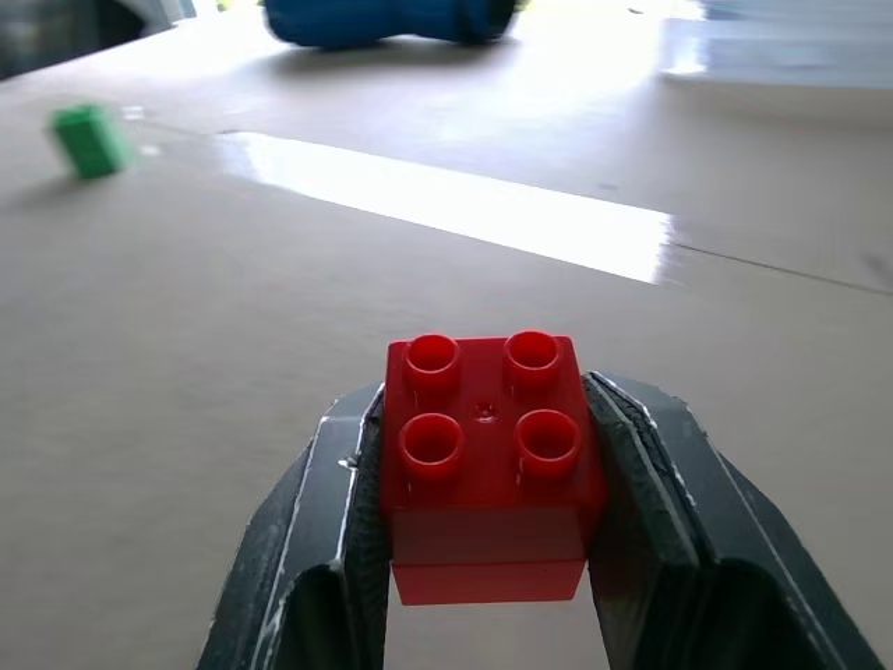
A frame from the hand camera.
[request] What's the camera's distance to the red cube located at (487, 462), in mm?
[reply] approx. 75 mm
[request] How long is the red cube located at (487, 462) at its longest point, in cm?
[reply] approx. 4.2 cm
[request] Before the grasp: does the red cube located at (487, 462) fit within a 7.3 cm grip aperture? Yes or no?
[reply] yes
